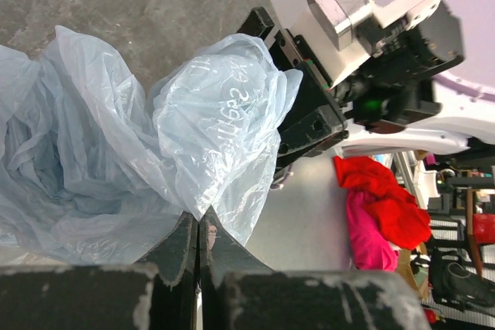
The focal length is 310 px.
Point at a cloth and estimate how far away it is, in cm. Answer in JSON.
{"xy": [402, 220], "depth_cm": 75.4}
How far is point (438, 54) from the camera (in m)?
0.22
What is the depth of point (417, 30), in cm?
21.6
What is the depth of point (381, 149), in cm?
74.1
